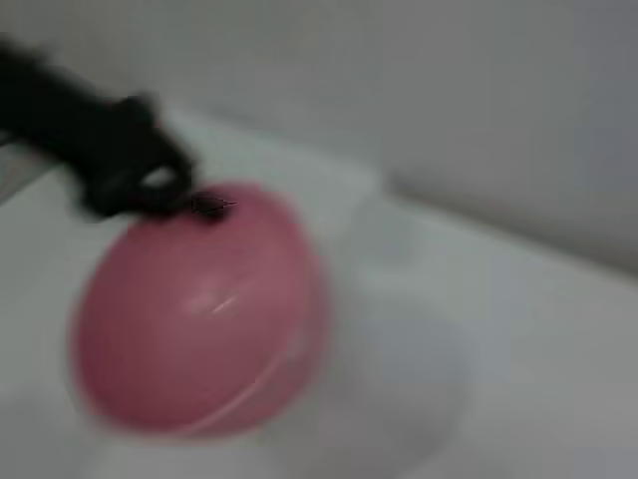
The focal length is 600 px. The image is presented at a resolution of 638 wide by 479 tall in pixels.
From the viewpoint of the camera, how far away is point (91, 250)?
597 mm

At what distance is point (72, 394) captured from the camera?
0.476 meters

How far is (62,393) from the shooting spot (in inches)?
18.80

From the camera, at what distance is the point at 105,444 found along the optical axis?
1.430ft

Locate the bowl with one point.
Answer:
[199, 309]
